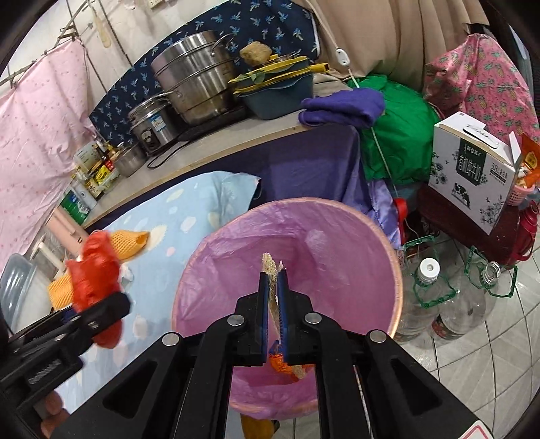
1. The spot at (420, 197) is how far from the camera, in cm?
54.4
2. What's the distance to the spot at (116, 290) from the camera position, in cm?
11.0
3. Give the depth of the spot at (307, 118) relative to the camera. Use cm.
39.2
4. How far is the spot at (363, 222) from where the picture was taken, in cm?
20.3
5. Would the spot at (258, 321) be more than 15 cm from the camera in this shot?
no
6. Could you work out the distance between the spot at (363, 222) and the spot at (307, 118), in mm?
293
